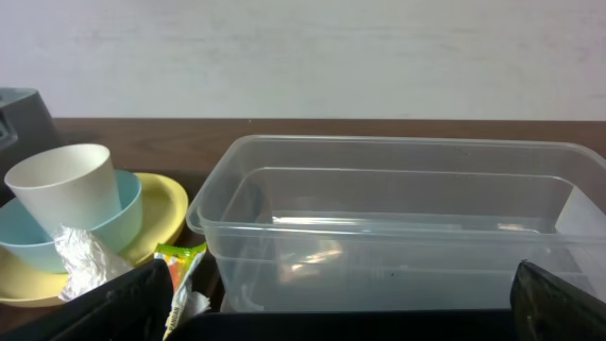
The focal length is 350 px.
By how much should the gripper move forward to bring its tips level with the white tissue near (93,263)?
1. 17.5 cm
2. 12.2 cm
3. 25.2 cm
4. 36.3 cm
2
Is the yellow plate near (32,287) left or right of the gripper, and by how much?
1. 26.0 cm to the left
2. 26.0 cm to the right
1
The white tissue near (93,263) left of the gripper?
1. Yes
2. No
1
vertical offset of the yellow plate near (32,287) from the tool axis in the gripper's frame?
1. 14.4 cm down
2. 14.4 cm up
1
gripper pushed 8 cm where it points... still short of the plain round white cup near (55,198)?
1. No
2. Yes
2
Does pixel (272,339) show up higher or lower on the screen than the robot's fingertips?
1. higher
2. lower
2
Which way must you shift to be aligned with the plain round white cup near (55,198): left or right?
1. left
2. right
1
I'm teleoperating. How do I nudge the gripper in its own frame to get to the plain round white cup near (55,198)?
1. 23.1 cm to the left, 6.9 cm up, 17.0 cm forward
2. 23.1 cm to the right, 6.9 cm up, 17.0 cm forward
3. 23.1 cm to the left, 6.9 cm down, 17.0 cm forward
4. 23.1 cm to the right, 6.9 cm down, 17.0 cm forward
3
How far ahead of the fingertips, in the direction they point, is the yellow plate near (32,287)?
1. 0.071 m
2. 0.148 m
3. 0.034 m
2
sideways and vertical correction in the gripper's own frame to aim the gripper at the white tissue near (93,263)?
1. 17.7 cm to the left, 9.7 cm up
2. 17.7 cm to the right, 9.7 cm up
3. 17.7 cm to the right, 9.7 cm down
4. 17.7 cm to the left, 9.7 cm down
4
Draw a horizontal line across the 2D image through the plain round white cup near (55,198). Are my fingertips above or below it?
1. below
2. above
1
